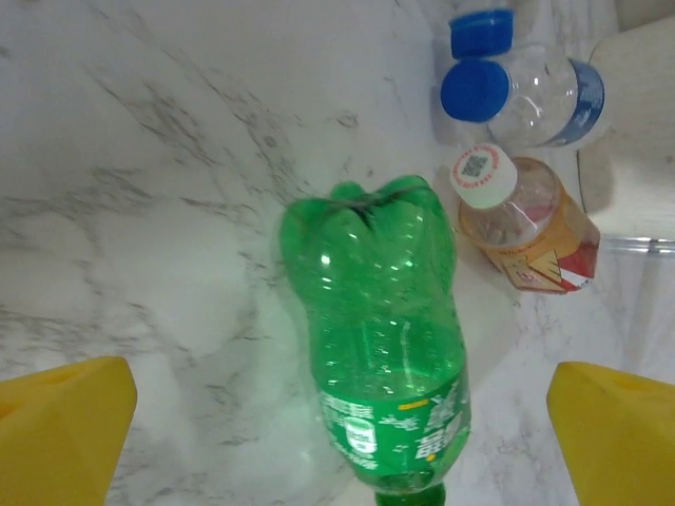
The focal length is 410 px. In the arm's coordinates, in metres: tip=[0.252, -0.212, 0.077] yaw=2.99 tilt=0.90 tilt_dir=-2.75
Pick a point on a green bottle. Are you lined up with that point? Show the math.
Green bottle: at (385, 348)
Where the gripper would land if it went straight down: (199, 323)
Error right in the image: about 0.039 m
Error up in the image: about -0.006 m
Image right, in the arm's axes = (cos(yaw), sin(yaw)) = (cos(2.99), sin(2.99)) = (-0.989, 0.151)
Image up, in the arm's axes = (-sin(yaw), cos(yaw)) = (-0.151, -0.989)
Move = error right * image right + error up * image up = 0.039 * (-0.989, 0.151) + (-0.006) * (-0.151, -0.989) = (-0.038, 0.012) m
Target = tip + move = (0.252, -0.212) + (-0.038, 0.012) = (0.214, -0.200) m
Length of the move = sqrt((-0.038)^2 + 0.012^2) = 0.040 m
Lined up (within 0.02 m)? 0.040 >= 0.02, so no
